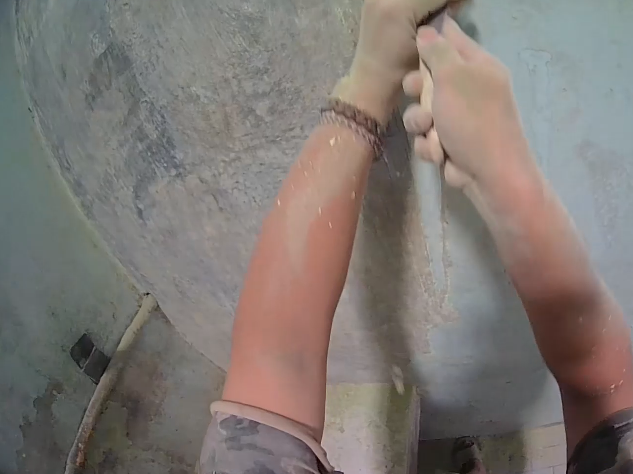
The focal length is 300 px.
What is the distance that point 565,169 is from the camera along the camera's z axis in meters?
0.253

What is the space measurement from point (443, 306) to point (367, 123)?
35.7 cm

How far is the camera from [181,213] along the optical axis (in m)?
0.459

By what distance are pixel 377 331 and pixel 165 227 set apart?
43.5 cm

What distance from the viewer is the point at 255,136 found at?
0.343 m

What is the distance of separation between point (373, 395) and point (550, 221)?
27.58 inches

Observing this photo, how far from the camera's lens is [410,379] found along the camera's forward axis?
0.648 meters

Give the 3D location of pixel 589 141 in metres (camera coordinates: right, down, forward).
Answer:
(0.300, -0.114, 0.222)

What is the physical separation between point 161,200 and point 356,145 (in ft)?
1.239

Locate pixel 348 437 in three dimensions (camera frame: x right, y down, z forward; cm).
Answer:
(5.7, 49.7, 62.7)

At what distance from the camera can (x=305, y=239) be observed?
20.3 centimetres

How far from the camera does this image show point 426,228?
0.366m

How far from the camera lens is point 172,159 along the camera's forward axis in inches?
15.55

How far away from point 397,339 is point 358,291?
0.159 metres

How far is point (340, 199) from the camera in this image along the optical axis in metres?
0.210

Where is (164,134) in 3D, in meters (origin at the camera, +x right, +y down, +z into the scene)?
(-0.221, -0.141, 0.370)

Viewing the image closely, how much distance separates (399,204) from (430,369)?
0.451 metres

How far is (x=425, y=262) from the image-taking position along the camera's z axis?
0.403 m
